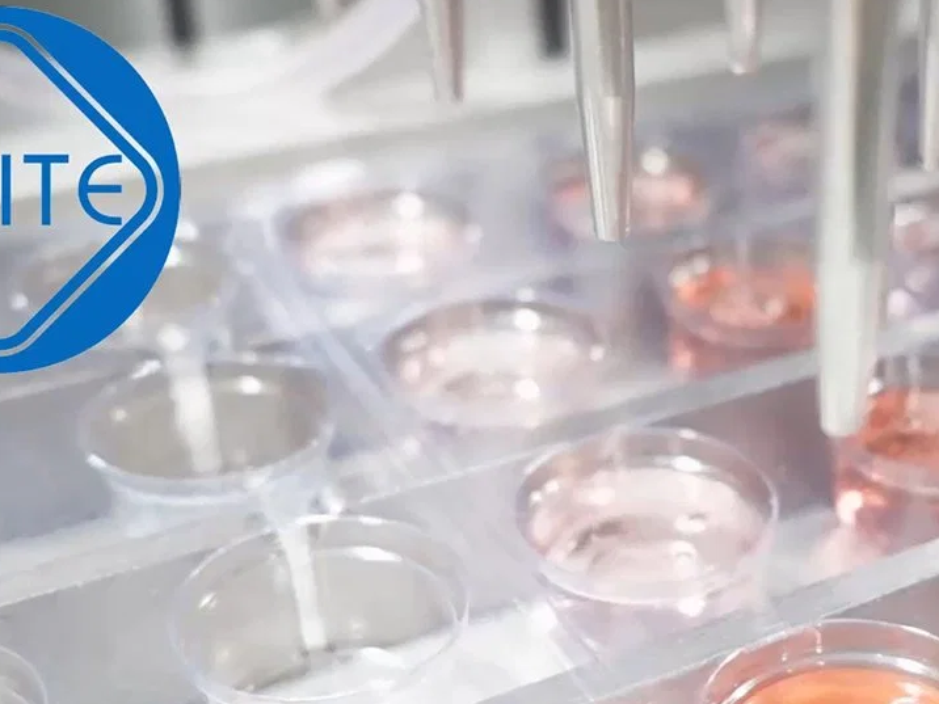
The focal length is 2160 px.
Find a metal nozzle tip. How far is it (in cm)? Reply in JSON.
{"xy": [847, 342], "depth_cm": 20.4}
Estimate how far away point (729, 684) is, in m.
0.262
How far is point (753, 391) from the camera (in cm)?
30.7
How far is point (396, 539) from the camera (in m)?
0.286
